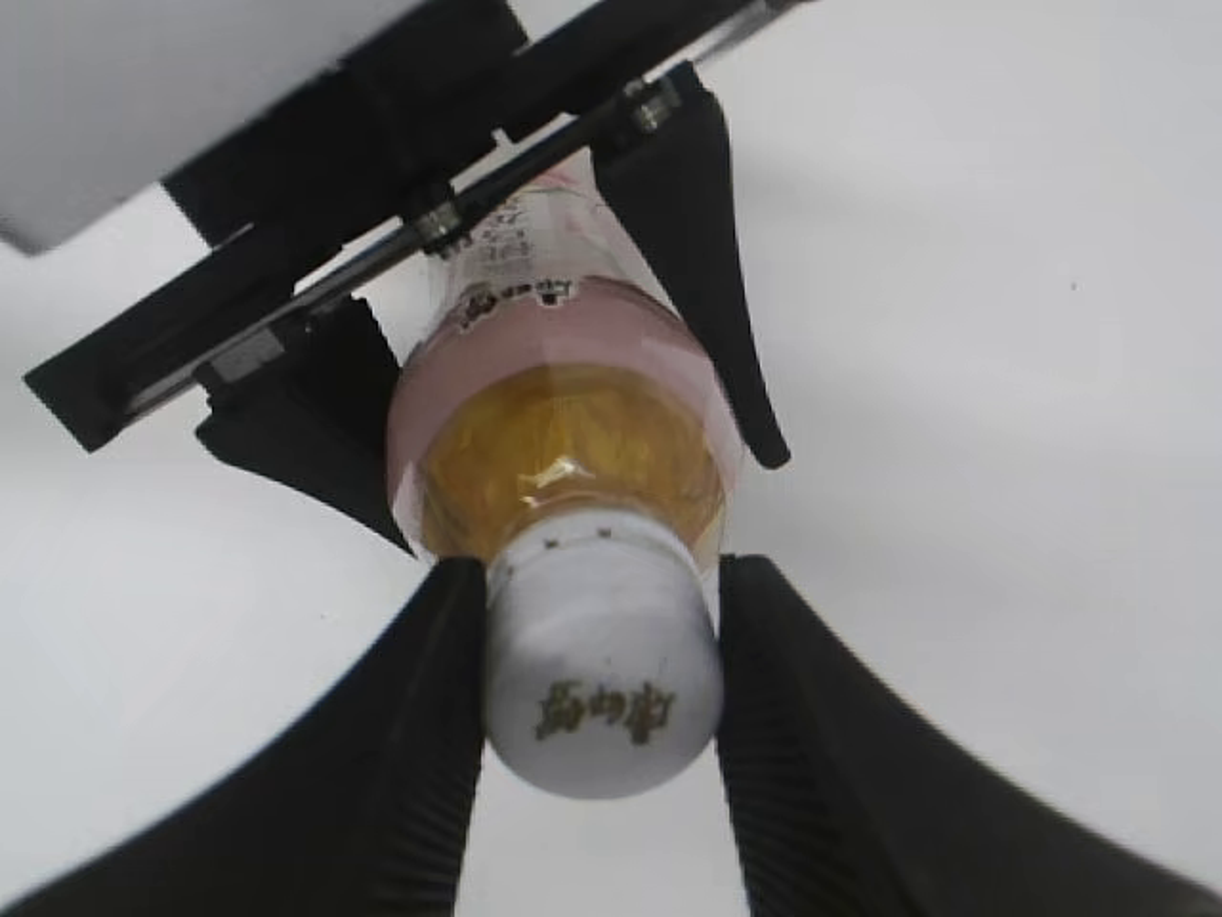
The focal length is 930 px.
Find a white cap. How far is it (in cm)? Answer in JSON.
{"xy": [604, 660], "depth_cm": 9.8}
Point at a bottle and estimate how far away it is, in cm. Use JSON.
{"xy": [566, 447], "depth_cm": 12.5}
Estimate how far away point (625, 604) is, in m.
0.099
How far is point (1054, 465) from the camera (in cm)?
34.0
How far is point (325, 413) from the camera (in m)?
0.175
